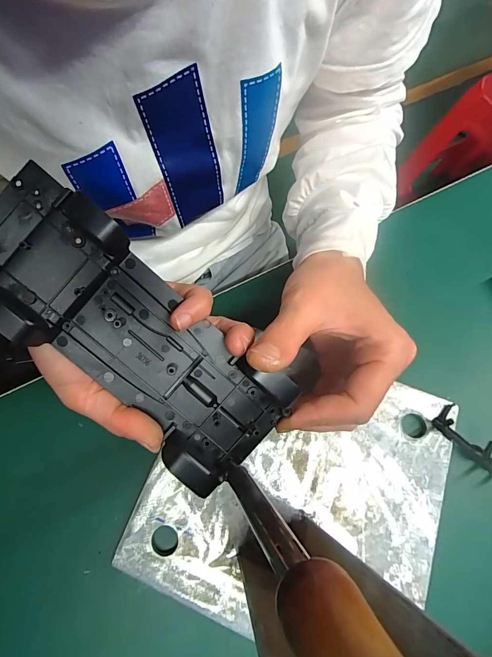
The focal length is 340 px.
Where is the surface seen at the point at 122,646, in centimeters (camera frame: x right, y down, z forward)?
(-8.3, 20.8, 21.7)

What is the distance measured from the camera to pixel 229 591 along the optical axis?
227 millimetres

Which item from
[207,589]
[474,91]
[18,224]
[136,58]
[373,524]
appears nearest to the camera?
[18,224]

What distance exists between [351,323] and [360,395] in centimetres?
4.2

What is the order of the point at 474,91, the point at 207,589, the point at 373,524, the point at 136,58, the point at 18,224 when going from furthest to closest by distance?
the point at 474,91 > the point at 373,524 > the point at 207,589 > the point at 136,58 > the point at 18,224

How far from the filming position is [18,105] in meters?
0.177

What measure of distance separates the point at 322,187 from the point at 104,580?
0.346 m

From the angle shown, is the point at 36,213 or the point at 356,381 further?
the point at 356,381

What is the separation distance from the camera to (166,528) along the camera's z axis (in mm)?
233

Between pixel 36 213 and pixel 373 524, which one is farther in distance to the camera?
pixel 373 524

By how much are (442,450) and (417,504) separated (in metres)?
0.043

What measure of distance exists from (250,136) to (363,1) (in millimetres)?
108

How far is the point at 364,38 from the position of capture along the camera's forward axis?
0.866 ft

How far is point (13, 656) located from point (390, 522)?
0.268 m

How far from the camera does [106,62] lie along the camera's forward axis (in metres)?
0.186

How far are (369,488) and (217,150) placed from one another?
269mm

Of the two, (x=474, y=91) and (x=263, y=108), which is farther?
(x=474, y=91)

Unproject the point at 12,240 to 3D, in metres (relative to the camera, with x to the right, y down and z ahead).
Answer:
(-0.122, -0.046, 0.163)

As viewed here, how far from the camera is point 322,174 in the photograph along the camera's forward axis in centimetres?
29.9

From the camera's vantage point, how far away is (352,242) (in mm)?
249

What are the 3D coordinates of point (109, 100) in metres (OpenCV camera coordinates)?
(-0.086, -0.141, 0.201)

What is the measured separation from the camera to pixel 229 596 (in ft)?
0.741

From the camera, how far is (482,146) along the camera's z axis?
0.864 metres
